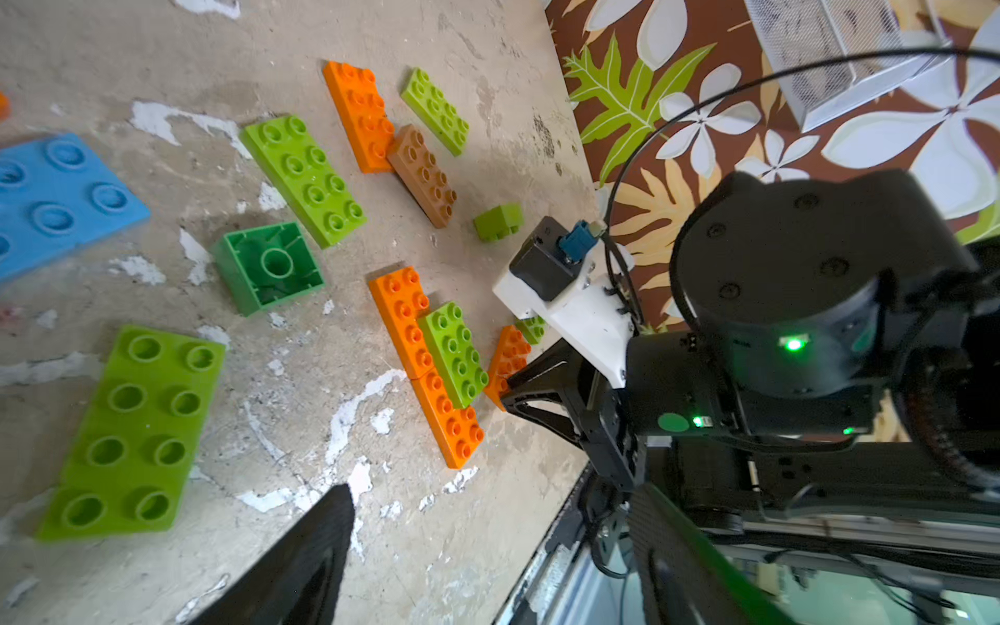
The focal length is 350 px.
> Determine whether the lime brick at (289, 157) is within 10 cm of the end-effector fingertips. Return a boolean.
False
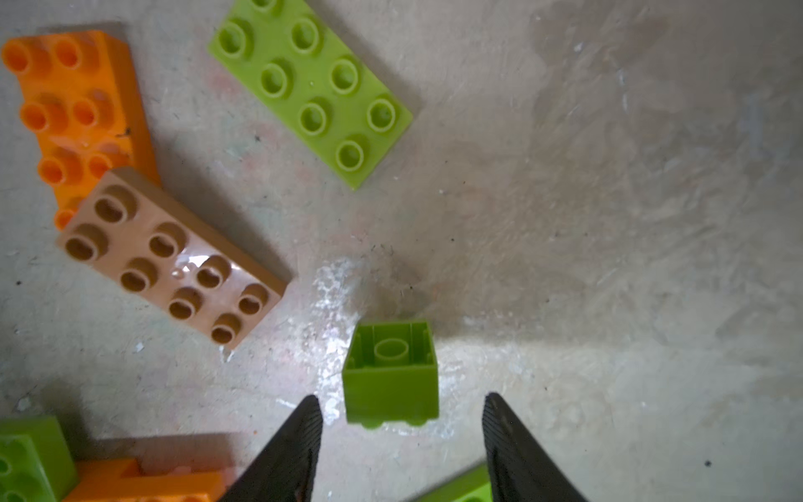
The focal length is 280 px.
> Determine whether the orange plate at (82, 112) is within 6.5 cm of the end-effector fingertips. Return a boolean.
False
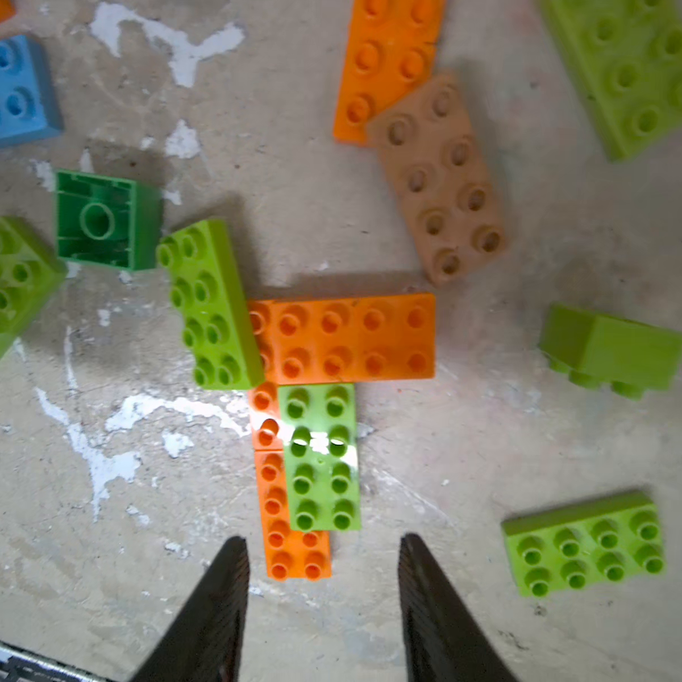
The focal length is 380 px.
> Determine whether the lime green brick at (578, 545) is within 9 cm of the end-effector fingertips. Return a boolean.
False
